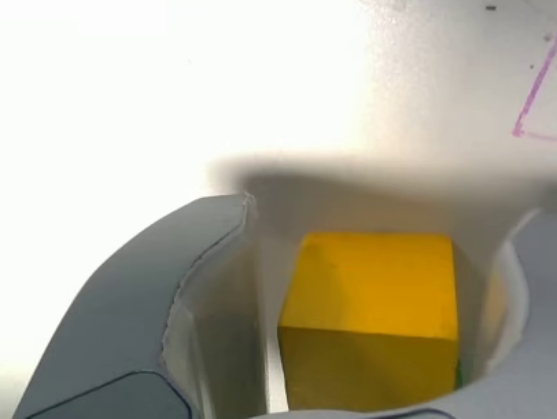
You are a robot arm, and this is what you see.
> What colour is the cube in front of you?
Yellow-orange
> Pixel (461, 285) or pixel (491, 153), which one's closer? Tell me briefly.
Pixel (491, 153) is nearer the lens.
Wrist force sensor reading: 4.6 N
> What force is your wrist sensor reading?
My wrist force sensor is reading 4.6 N.
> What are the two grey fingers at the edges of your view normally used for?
They are used for grasping and holding objects.
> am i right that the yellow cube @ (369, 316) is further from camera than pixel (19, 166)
no
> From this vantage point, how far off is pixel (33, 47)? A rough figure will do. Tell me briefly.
Roughly 14 cm.
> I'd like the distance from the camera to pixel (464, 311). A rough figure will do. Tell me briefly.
Close to 16 cm.
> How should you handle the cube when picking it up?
Close evenly on two opposite flat sides so that it doesn't twist or slip.
